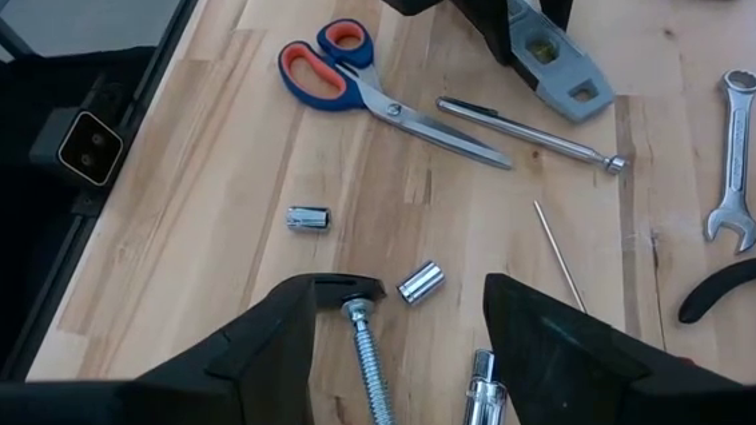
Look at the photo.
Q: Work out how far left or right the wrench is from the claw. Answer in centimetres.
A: 22.2 centimeters to the right
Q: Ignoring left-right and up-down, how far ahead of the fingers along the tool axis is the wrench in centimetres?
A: roughly 16.6 centimeters
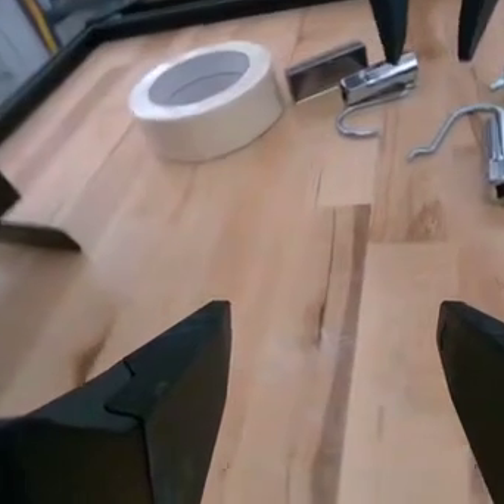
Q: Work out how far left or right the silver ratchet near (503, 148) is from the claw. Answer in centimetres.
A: 9.7 centimeters to the right
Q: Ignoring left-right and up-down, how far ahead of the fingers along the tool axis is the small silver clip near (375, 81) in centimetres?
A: roughly 26.4 centimeters
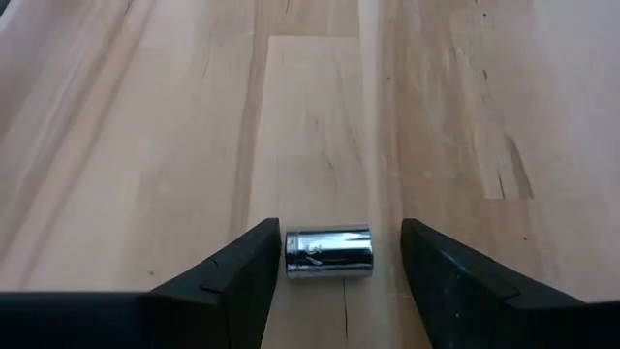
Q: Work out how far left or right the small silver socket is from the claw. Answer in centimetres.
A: 0.5 centimeters to the left
